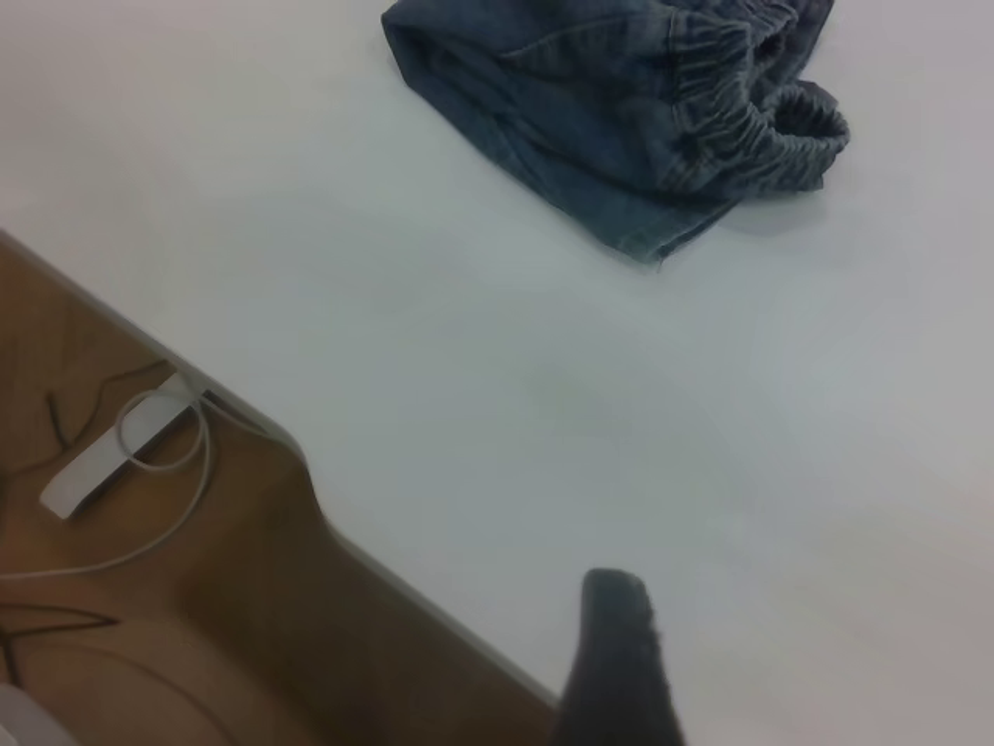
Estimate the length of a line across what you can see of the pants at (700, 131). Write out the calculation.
True size ≈ 22.5 cm
Edges: (458, 131), (848, 131)
Size in pixels = 848 - 458 = 390 px
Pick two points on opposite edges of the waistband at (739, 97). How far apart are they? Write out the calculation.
True size ≈ 8.3 cm
Edges: (674, 95), (832, 102)
Size in pixels = √((832 - 674)² + (102 - 95)²) = 158 px
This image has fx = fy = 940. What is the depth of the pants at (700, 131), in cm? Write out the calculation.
Depth = focal length × true size / size in pixels = 940 × 22.5 / 390 = 54.2 cm
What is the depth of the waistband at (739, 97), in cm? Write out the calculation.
Depth = focal length × true size / size in pixels = 940 × 8.3 / 158 = 49.4 cm
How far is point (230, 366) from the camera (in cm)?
49.1
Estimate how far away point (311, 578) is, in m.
1.305
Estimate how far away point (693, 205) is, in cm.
53.8
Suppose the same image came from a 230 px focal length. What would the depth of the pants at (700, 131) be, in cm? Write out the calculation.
Depth = focal length × true size / size in pixels = 230 × 22.5 / 390 = 13.3 cm
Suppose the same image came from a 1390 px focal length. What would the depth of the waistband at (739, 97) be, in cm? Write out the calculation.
Depth = focal length × true size / size in pixels = 1390 × 8.3 / 158 = 73.0 cm
